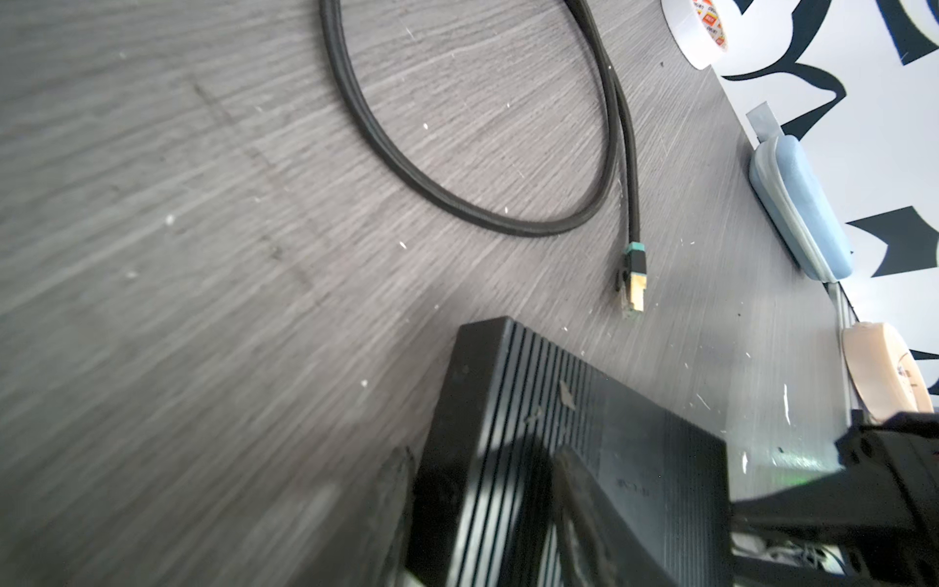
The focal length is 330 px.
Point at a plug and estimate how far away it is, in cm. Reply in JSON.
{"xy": [631, 280], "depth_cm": 17.5}
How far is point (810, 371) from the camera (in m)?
0.344
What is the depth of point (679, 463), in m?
0.132
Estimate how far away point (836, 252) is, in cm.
37.4
